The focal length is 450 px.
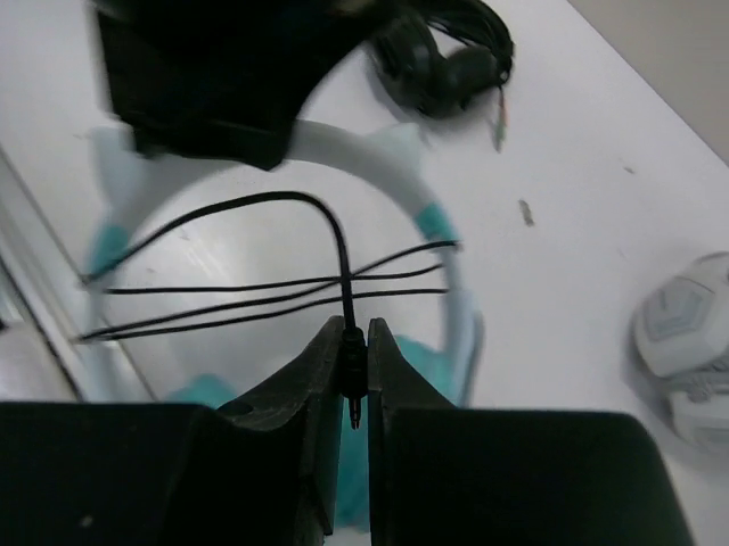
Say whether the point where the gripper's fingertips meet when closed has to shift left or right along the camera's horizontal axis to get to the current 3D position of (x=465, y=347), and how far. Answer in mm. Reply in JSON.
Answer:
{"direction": "right", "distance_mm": 51}

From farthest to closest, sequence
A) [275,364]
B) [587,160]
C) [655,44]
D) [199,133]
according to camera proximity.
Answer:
1. [655,44]
2. [587,160]
3. [275,364]
4. [199,133]

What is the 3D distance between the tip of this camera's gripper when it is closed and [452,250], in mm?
93

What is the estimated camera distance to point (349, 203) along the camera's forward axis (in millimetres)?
427

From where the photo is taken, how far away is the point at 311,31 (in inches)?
5.18

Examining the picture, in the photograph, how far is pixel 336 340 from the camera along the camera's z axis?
0.383 ft

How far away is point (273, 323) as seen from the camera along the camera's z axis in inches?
14.56

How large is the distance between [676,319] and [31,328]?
1.693 feet

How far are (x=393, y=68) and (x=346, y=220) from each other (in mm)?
161

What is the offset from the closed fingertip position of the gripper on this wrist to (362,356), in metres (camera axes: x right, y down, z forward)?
(0.003, 0.002, -0.040)

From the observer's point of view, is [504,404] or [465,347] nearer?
[465,347]

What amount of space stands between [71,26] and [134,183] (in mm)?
335

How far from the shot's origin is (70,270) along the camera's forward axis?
34.8 cm

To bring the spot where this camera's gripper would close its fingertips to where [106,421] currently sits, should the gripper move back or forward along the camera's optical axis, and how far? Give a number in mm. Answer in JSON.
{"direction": "back", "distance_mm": 116}

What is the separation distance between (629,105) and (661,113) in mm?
49

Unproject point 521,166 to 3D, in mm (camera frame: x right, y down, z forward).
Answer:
(162, -114, 492)

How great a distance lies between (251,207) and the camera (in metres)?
0.402

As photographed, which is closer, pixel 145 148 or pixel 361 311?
pixel 145 148

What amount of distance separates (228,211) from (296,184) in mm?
68

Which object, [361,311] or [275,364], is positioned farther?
[361,311]

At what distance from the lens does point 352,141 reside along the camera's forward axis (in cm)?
22.2

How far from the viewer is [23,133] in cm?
37.8

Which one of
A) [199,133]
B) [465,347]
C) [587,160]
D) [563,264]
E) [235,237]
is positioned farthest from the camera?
[587,160]

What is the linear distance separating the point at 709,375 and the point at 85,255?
50.9cm

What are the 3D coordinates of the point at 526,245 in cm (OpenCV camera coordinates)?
(15.5, -2.5, 45.6)

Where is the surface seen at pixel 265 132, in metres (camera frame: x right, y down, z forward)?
(-0.047, -0.059, 0.193)

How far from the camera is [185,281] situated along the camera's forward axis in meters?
0.366
